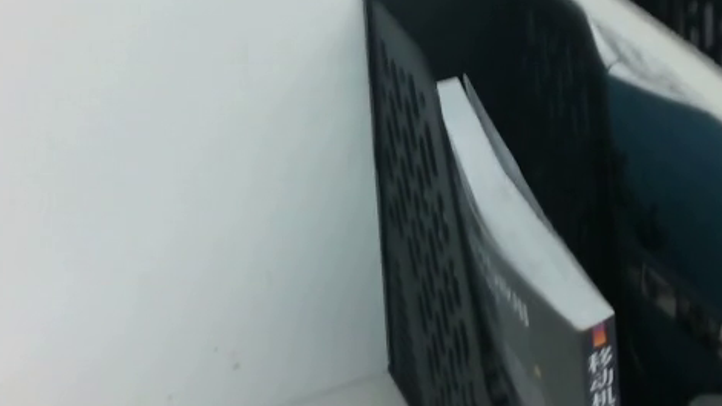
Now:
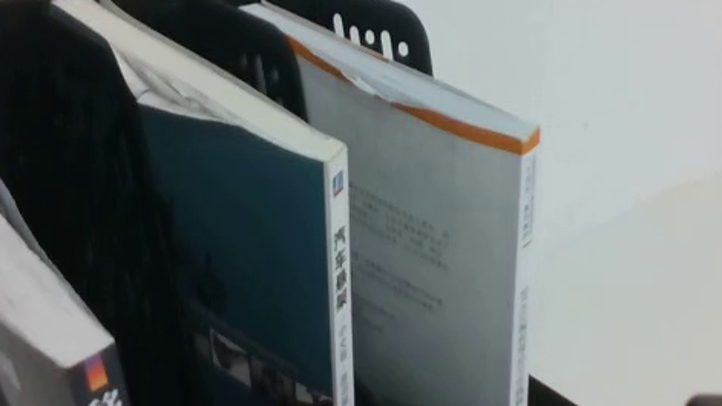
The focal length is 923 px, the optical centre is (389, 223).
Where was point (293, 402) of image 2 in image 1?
[715, 340]
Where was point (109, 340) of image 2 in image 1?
[611, 313]
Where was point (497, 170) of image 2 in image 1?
out of view
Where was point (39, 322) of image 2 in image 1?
[552, 286]
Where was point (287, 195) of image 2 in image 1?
out of view
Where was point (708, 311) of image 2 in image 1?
out of view
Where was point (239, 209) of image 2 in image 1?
[694, 175]
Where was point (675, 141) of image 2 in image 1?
out of view
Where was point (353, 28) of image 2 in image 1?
out of view
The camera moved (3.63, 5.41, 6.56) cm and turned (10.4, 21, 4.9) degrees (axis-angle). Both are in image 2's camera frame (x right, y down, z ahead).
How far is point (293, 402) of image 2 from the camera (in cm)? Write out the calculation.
In image 1: (715, 340)
Lens distortion: small
With the camera's turn undone = (715, 340) rotated by (-10.4, -21, -4.9) degrees = (384, 491)
Disparity in x = 384 − 293 = 91 px
Pixels from centre = 384 − 389 = -5 px
Depth = (focal length × move right − pixels from centre × move ahead) ÷ disparity = (923 × 3.63 − (-5) × 6.56) ÷ 91 = (3350.49 − (-32.8)) ÷ 91 = 3383.29 ÷ 91 = 37.2 cm
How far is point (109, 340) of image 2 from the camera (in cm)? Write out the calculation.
In image 1: (611, 313)
Lens distortion: small
With the camera's turn undone = (611, 313) rotated by (-10.4, -21, -4.9) degrees = (283, 480)
Disparity in x = 283 − 109 = 174 px
Pixels from centre = 283 − 389 = -106 px
Depth = (focal length × move right − pixels from centre × move ahead) ÷ disparity = (923 × 3.63 − (-106) × 6.56) ÷ 174 = (3350.49 − (-695.36)) ÷ 174 = 4045.85 ÷ 174 = 23.3 cm
